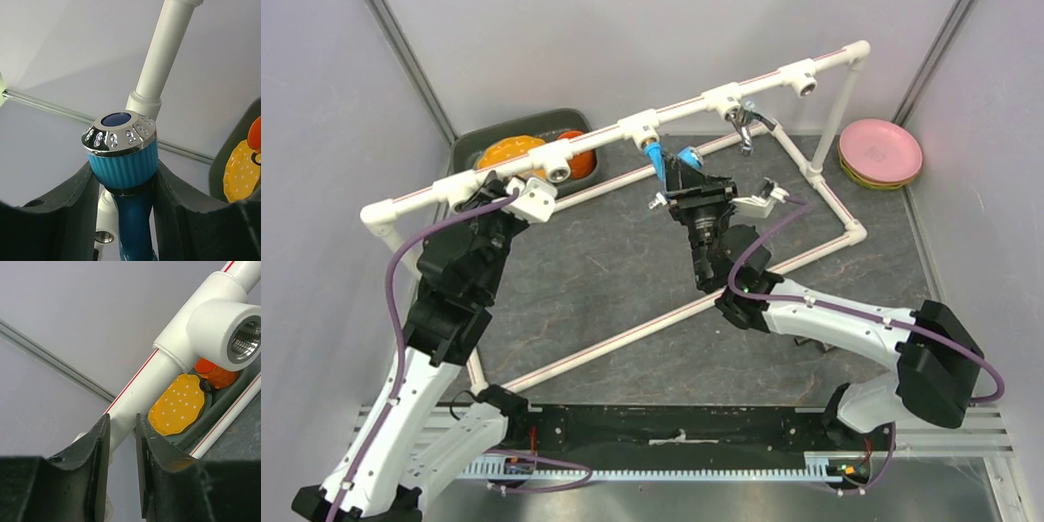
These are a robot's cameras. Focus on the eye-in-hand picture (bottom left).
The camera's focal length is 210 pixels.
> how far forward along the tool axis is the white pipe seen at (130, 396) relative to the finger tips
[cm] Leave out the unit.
1.1
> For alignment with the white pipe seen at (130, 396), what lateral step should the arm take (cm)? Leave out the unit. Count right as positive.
+0.5
